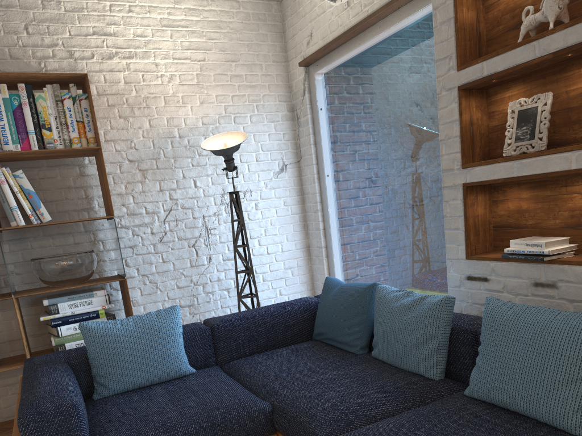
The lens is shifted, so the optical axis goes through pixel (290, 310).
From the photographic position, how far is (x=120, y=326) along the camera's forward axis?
257cm

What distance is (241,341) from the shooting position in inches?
118

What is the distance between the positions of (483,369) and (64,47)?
10.7 ft

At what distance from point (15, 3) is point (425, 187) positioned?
2.81 metres

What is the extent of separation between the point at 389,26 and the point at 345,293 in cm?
161

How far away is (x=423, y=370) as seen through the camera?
2254mm

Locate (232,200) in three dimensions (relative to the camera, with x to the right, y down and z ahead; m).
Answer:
(-0.42, -0.79, 3.54)

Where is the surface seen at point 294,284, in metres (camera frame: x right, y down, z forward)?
(0.03, -0.22, 4.25)

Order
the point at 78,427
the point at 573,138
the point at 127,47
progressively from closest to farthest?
the point at 78,427, the point at 573,138, the point at 127,47

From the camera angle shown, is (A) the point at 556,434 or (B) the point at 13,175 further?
(B) the point at 13,175

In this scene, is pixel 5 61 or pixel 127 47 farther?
pixel 127 47

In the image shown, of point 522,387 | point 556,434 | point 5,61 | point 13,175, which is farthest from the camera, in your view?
point 5,61

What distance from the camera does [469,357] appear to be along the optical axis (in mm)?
2208

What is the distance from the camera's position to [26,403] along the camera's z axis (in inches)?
75.5

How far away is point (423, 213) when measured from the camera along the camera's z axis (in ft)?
10.1

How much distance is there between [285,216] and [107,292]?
5.04 feet

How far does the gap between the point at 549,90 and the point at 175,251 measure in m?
2.62

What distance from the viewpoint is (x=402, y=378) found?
2.27 meters

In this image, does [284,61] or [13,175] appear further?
[284,61]

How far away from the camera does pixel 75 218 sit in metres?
3.42

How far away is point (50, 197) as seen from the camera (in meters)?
3.34

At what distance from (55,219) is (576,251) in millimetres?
3105

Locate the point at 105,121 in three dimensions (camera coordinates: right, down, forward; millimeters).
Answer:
(-1283, -1305, 3427)
